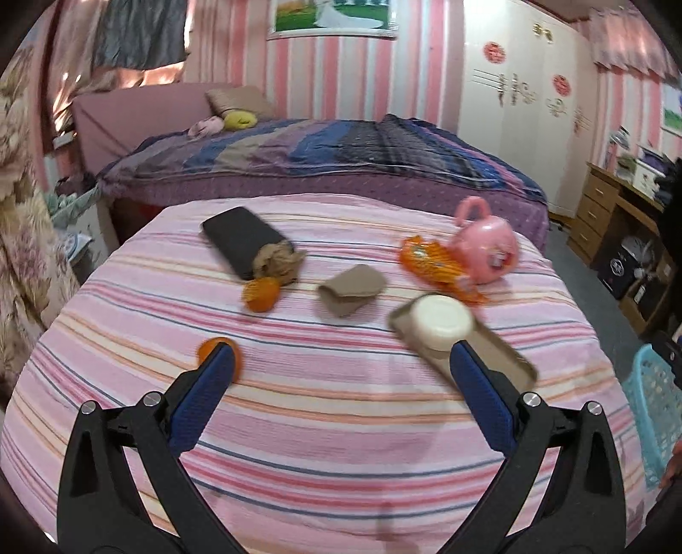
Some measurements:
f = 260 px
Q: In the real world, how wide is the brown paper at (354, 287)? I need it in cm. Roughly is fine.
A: 4
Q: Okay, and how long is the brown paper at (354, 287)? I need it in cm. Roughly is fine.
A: 6
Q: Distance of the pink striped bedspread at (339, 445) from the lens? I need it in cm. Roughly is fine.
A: 15
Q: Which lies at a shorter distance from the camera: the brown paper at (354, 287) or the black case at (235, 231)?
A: brown paper
